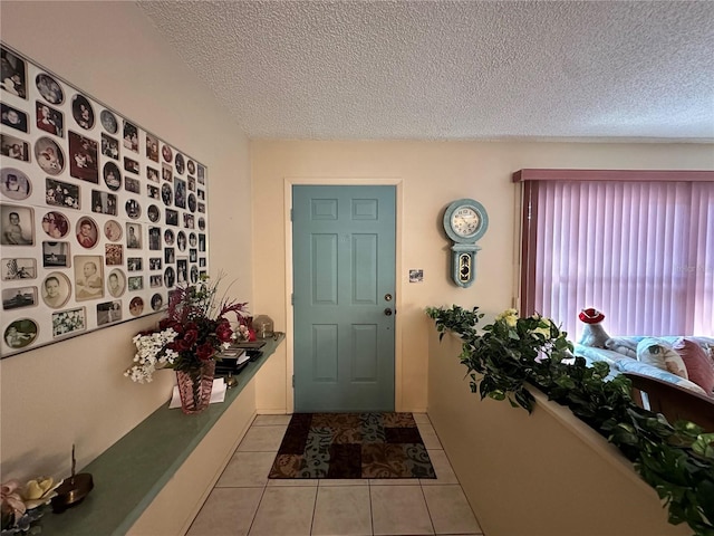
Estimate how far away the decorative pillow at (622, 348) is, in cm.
222.5
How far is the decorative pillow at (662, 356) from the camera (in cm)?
190.0
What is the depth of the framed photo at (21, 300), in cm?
69.5
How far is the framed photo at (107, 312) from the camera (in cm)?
95.8
